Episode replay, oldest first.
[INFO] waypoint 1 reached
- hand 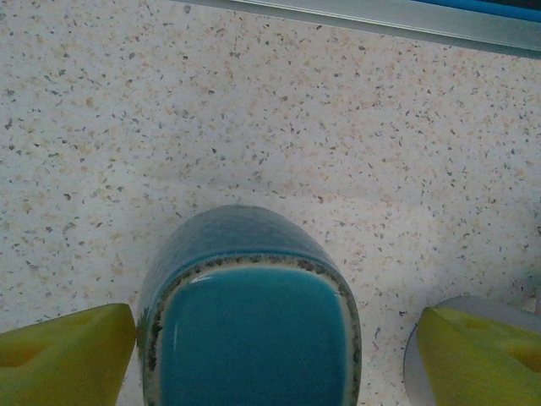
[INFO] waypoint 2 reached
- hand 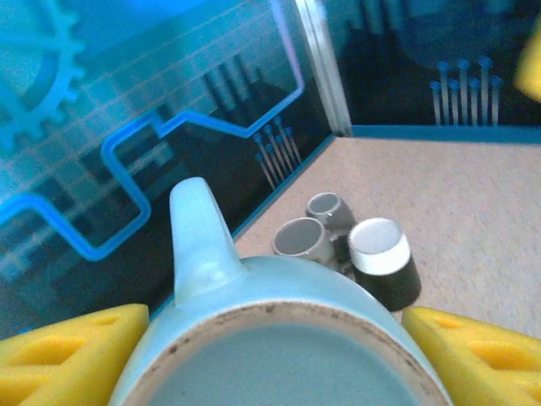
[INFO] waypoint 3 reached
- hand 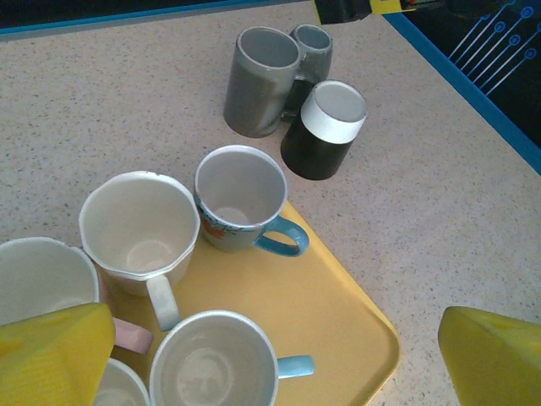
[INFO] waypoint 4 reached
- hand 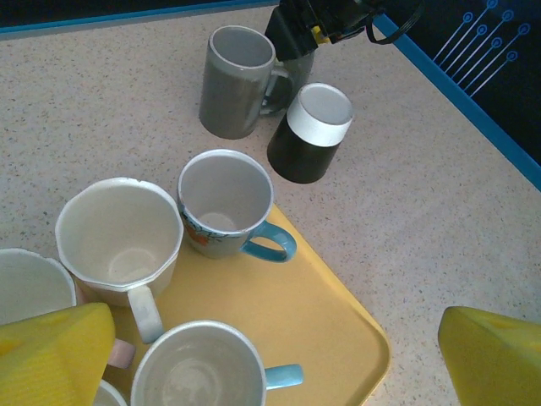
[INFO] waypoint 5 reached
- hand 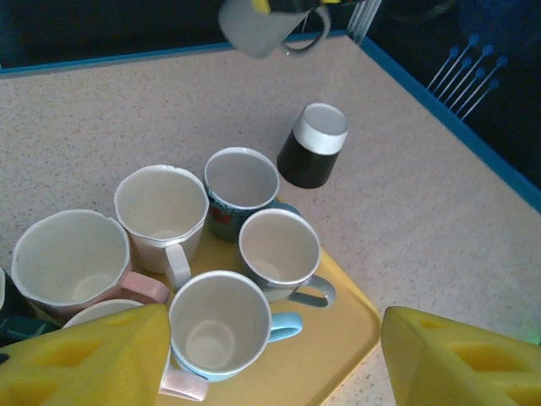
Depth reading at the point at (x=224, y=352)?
33.8cm
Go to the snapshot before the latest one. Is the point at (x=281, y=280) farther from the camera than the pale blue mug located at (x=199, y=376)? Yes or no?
yes
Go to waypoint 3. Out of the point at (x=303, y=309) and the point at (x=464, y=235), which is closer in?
the point at (x=303, y=309)
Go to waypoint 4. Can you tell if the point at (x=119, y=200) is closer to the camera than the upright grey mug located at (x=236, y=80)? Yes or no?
yes
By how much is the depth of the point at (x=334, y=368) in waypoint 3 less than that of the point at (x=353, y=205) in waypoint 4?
11.1cm
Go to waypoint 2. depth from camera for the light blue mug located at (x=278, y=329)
5.0cm
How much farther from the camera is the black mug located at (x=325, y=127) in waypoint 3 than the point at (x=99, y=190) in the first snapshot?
19.5cm
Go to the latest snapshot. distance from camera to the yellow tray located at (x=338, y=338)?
37.6cm
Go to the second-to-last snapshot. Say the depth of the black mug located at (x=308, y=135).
36.9cm
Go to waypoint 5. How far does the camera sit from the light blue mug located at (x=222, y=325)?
34.7cm
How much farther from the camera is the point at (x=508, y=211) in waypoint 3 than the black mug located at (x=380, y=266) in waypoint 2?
10.2cm
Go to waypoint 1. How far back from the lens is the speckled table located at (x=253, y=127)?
18.5cm
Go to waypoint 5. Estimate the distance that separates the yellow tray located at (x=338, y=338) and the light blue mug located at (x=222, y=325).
13.5cm
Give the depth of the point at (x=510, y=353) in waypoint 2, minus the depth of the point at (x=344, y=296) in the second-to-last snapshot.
-29.4cm
